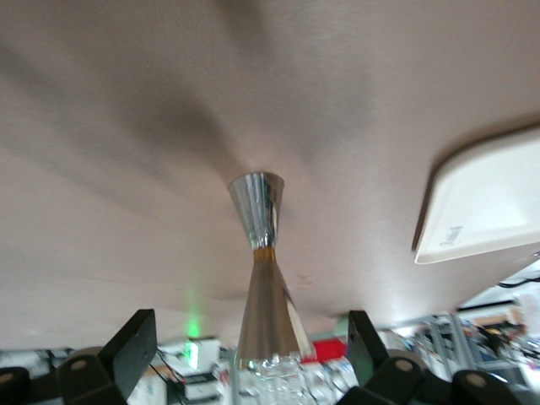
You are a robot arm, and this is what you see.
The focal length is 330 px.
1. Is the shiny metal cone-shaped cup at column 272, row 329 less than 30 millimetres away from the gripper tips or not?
yes
